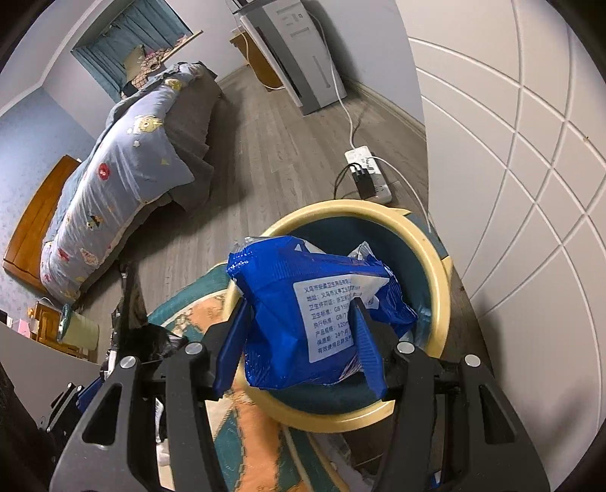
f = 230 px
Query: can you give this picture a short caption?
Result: gripper holding a package over a bin
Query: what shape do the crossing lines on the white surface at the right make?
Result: diamonds
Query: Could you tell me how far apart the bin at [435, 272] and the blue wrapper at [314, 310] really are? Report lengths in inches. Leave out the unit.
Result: 5.8
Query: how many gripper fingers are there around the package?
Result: there are two gripper fingers.
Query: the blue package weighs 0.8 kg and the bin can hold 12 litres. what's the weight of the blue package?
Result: 0.8 kg
